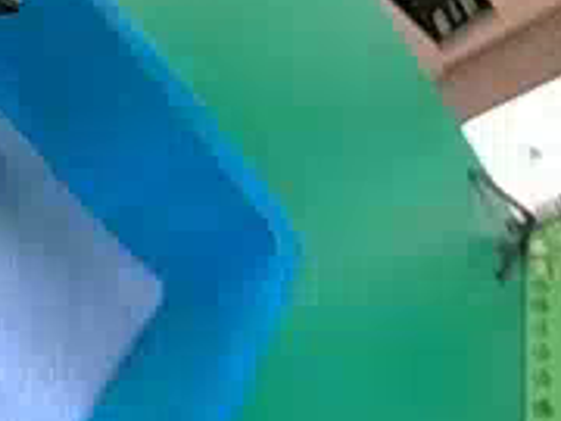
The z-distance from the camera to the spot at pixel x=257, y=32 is 694 millimetres.
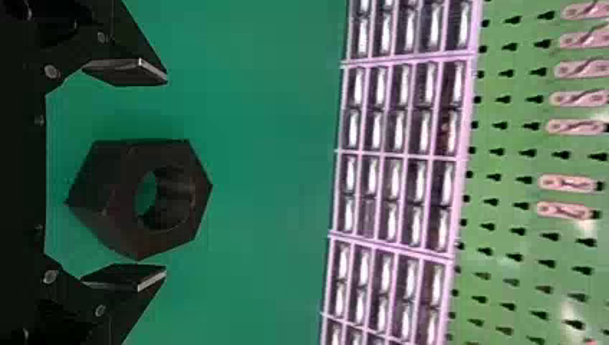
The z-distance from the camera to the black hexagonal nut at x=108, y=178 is 207 millimetres.
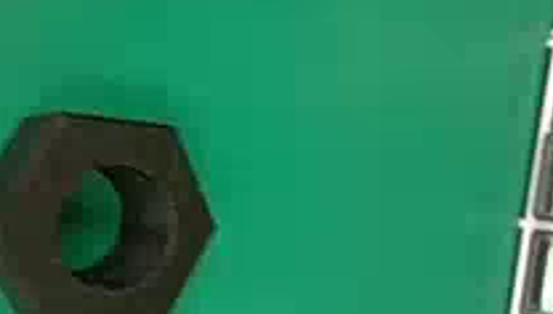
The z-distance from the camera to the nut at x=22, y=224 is 196 millimetres.
